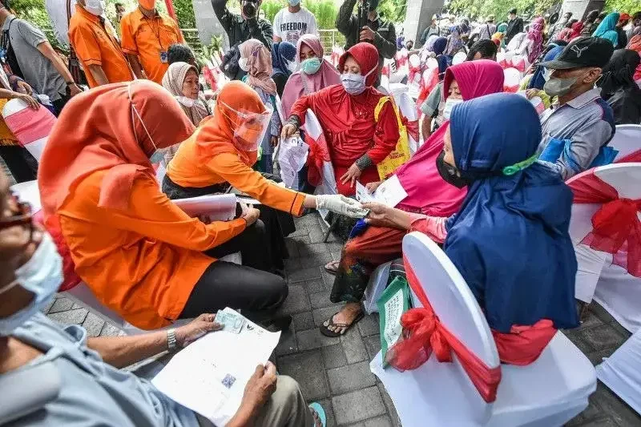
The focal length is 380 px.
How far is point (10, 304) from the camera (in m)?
0.645
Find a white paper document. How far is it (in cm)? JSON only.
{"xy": [210, 206], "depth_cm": 152.6}
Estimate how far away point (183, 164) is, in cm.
176.9
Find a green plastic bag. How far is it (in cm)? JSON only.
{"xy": [393, 313], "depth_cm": 142.9}
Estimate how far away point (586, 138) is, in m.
1.621
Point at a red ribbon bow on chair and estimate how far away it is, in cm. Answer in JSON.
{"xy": [439, 344], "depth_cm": 109.5}
